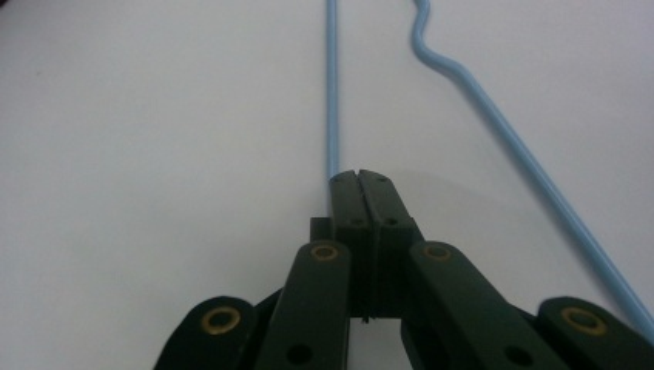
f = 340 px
Looking at this photo, what's the depth of point 64,253? I need it in cm. No need to be exact.

13 cm

Guess how far point 213,114 is from the lens. I need it in cm. No need to be exact.

14 cm

Compare point 411,77 with point 536,218: which one is closer to the camera?

Point 536,218

